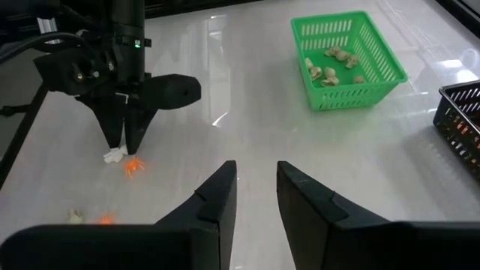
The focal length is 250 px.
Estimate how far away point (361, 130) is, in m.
0.31
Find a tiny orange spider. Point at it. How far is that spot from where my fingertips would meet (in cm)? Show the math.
Where the fingertips would meet: pixel (261, 176), depth ≈ 10.9 cm
Tiny orange spider: pixel (133, 164), depth ≈ 31.9 cm
Forward = object depth − fingertip depth = 31.9 − 10.9 = 21.0 cm
Right of the fingertips ≈ -14.7 cm
Down from the fingertips ≈ 2.1 cm
Straight-line distance = √(forward² + right² + down²) = √(21.0² + (-14.7)² + 2.1²) = 25.7 cm
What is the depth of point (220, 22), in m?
0.49
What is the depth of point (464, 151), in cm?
26.3
